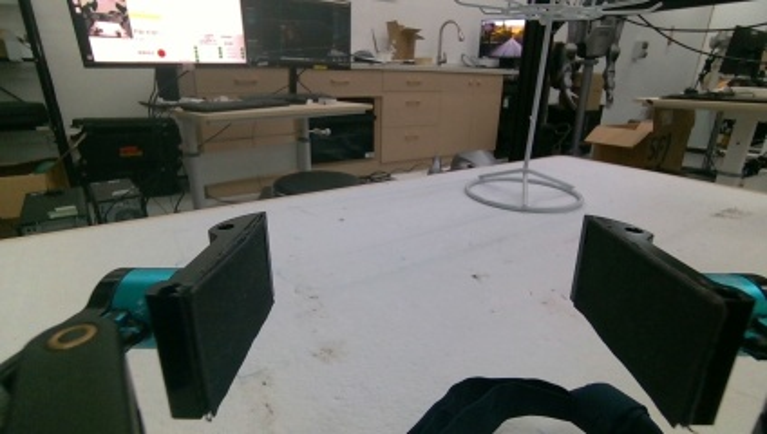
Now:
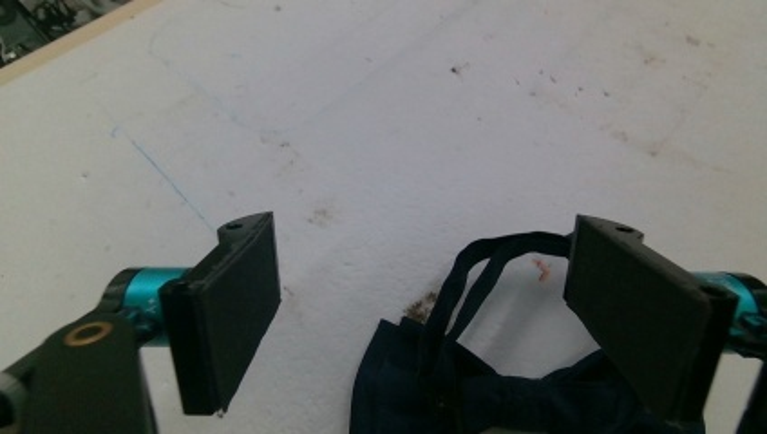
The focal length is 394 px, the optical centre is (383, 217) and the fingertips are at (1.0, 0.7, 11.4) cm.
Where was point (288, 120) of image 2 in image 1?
[323, 282]
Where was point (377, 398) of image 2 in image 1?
out of view
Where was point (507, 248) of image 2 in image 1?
[503, 391]
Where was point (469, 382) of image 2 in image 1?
out of view
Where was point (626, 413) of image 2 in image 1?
out of view
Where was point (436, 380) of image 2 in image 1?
out of view
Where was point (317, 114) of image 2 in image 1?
[349, 283]
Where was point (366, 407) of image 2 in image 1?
out of view
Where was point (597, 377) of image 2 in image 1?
out of view
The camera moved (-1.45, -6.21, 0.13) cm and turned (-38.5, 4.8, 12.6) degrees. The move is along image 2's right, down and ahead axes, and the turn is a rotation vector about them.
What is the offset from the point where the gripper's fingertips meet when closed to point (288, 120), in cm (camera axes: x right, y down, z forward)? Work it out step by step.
In image 1: (323, 282)
Lens distortion: small
Corrected for the turn = (323, 282) rotated by (38.5, -4.8, -12.6) degrees = (264, 17)
Parallax in y = 17 - 120 = -103 px
Pixels from centre = 17 - 217 = -200 px
Depth = (focal length × move down - pixels from centre × move ahead) / parallax = (394 × (-6.21) - (-200) × 0.13) / (-103) = (-2446.74 - (-26)) / (-103) = -2420.74 / (-103) = 23.5 cm
Right of the camera = (x - centre x) × depth / focal length = (288 - 383) × 23.5 / 394 = -5.7 cm
Down from the camera = (y - centre y) × depth / focal length = (120 - 217) × 23.5 / 394 = -5.8 cm
Offset = (right, down, depth) - fingertips = (-5.7, -5.8, 23.5) - (1.0, 0.7, 11.4) = (-6.7, -6.5, 12.1) cm
Is that point where the fingertips would close? no
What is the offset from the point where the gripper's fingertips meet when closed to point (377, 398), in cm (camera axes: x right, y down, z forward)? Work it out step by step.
In image 1: out of view, so can't triangulate
Depth by eye ≈ 14.5 cm
Right of the camera = (x - centre x) × depth / focal length = (377 - 383) × 14.5 / 394 = -0.2 cm
Down from the camera = (y - centre y) × depth / focal length = (398 - 217) × 14.5 / 394 = 6.7 cm
Offset = (right, down, depth) - fingertips = (-0.2, 6.7, 14.5) - (1.0, 0.7, 11.4) = (-1.2, 6.0, 3.1) cm
Is that point where the fingertips would close? no
